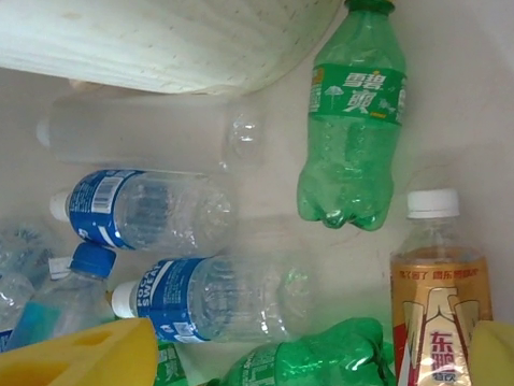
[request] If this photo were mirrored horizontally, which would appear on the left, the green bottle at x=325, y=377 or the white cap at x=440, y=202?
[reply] The white cap
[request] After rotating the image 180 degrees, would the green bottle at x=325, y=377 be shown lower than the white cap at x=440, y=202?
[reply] No
